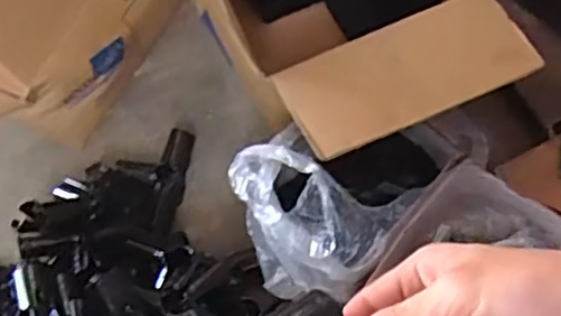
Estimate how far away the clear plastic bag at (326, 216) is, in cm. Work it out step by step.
Edges: (227, 174), (385, 245)
Physical span ~ 18.7 cm
Apparent span = sqrt((385 - 227)**2 + (245 - 174)**2) = 173 px
Focal length ~ 670 px
Distance from the camera = focal length * physical span / apparent span = 670 * 18.7 / 173 = 72.4 cm
